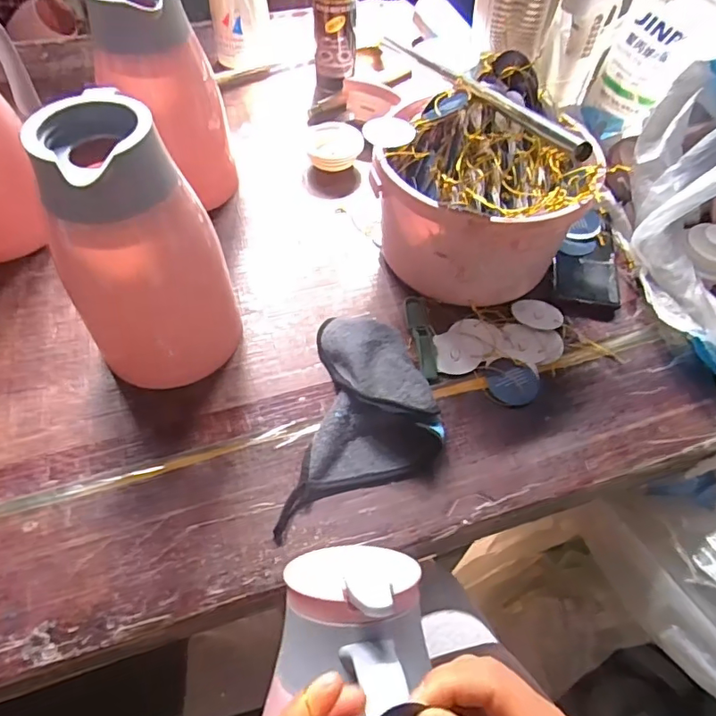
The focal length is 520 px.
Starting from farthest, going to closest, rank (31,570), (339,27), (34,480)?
(339,27), (34,480), (31,570)

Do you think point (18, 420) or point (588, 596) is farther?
point (588, 596)

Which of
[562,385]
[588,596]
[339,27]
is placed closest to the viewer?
[562,385]

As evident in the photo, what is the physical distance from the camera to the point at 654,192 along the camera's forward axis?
23.09 inches

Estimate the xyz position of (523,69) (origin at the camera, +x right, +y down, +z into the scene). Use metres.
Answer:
(0.165, -0.287, 0.521)

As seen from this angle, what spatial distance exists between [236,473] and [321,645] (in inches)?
7.08

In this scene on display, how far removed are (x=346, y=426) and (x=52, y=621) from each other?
264mm

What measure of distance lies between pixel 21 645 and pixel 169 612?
0.101m

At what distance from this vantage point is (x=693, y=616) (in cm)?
46.8

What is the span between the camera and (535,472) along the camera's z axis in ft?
1.506

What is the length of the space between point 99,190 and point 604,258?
0.540 m

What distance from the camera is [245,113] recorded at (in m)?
0.799

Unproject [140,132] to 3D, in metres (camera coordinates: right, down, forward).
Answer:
(-0.150, -0.155, 0.361)

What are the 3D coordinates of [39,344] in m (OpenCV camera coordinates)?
(-0.321, -0.014, 0.529)

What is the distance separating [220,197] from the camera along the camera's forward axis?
0.670 meters

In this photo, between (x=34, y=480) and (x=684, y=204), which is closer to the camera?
(x=34, y=480)

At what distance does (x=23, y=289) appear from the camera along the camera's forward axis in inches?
22.60

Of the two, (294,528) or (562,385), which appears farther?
(562,385)

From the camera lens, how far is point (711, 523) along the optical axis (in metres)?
0.500

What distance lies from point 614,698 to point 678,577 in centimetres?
32.4

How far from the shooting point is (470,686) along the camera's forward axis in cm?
23.2

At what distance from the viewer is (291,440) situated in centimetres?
47.4

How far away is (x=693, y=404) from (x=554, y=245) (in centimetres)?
20.8
